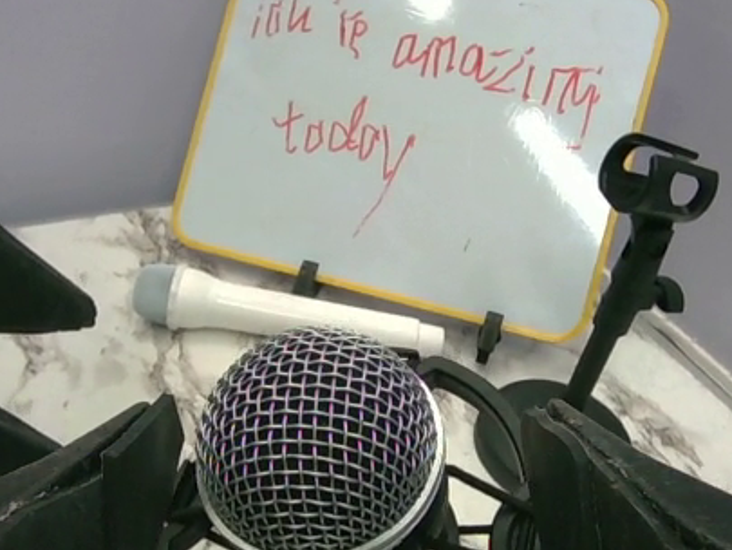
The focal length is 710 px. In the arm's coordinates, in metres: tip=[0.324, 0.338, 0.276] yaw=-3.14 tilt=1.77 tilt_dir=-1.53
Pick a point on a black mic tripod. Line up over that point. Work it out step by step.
Black mic tripod: pixel (642, 196)
Going straight down, the gripper lands at: (353, 420)
Offset right in the image ~ 0.144 m
Offset up in the image ~ 0.212 m
Image right, in the arm's axes = (cos(yaw), sin(yaw)) = (cos(-3.14), sin(-3.14)) = (-1.000, -0.002)
Image up, in the arm's axes = (-sin(yaw), cos(yaw)) = (0.002, -1.000)
Move = offset right * image right + offset up * image up = 0.144 * (-1.000, -0.002) + 0.212 * (0.002, -1.000) = (-0.144, -0.212) m
Goal = tip + move = (0.324, 0.338) + (-0.144, -0.212) = (0.180, 0.126) m
Length of the move = sqrt((-0.144)**2 + (-0.212)**2) = 0.256 m
Already lined up (within 0.02 m)? 0.256 >= 0.02, so no
